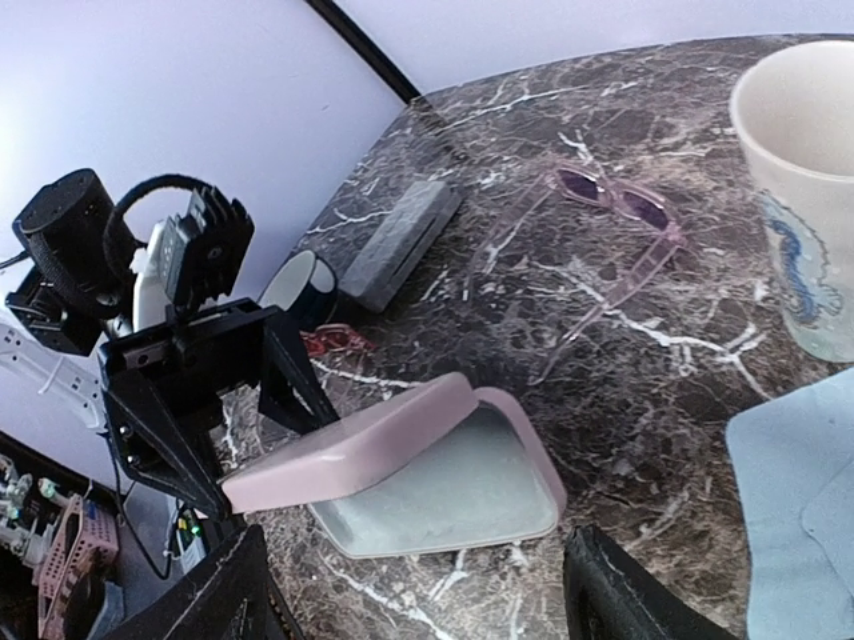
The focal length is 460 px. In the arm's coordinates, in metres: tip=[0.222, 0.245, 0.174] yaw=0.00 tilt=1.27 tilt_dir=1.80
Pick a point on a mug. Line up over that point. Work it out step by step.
Mug: at (801, 174)
Going straight down, the gripper lands at: (616, 597)
Error right in the picture ≈ 0.134 m
Error up in the picture ≈ 0.080 m
Picture right, in the arm's axes = (cos(yaw), sin(yaw)) = (cos(0.00), sin(0.00)) = (1.000, 0.000)
Picture up, in the arm's axes = (-sin(yaw), cos(yaw)) = (0.000, 1.000)
Move = error right × picture right + error up × picture up = 0.134 × (1.000, 0.000) + 0.080 × (0.000, 1.000) = (0.134, 0.080) m
Goal = tip + move = (0.222, 0.245) + (0.134, 0.080) = (0.356, 0.325) m
Length of the move = √(0.134² + 0.080²) = 0.156 m
Already lined up (within 0.02 m)? 0.156 ≥ 0.02, so no
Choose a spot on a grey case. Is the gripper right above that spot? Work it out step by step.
Grey case: at (400, 240)
Going straight down, the gripper lands at: (616, 597)
Error right in the picture ≈ -0.122 m
Error up in the picture ≈ 0.355 m
Picture right, in the arm's axes = (cos(yaw), sin(yaw)) = (cos(0.00), sin(0.00)) = (1.000, 0.000)
Picture up, in the arm's axes = (-sin(yaw), cos(yaw)) = (0.000, 1.000)
Move = error right × picture right + error up × picture up = -0.122 × (1.000, 0.000) + 0.355 × (0.000, 1.000) = (-0.122, 0.355) m
Goal = tip + move = (0.222, 0.245) + (-0.122, 0.355) = (0.100, 0.600) m
Length of the move = √((-0.122)² + 0.355²) = 0.375 m
Lined up (within 0.02 m)? 0.375 ≥ 0.02, so no
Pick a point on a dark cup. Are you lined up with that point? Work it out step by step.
Dark cup: at (296, 287)
Going straight down, the gripper lands at: (616, 597)
Error right in the picture ≈ -0.251 m
Error up in the picture ≈ 0.347 m
Picture right, in the arm's axes = (cos(yaw), sin(yaw)) = (cos(0.00), sin(0.00)) = (1.000, 0.000)
Picture up, in the arm's axes = (-sin(yaw), cos(yaw)) = (0.000, 1.000)
Move = error right × picture right + error up × picture up = -0.251 × (1.000, 0.000) + 0.347 × (0.000, 1.000) = (-0.251, 0.347) m
Goal = tip + move = (0.222, 0.245) + (-0.251, 0.347) = (-0.029, 0.592) m
Length of the move = √((-0.251)² + 0.347²) = 0.428 m
Lined up (within 0.02 m)? 0.428 ≥ 0.02, so no
